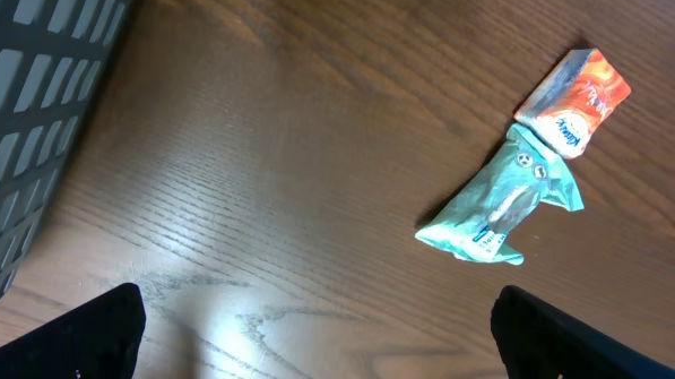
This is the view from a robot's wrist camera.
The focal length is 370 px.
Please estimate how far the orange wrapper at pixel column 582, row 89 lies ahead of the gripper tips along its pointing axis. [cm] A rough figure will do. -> 21 cm
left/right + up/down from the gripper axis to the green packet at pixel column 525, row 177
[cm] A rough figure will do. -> right: 16 cm, down: 5 cm
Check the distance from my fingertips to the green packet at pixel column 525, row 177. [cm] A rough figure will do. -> 25 cm
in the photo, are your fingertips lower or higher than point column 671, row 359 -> higher
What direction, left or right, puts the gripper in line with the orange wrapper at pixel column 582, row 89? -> right
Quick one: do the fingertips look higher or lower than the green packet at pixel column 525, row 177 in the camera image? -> lower
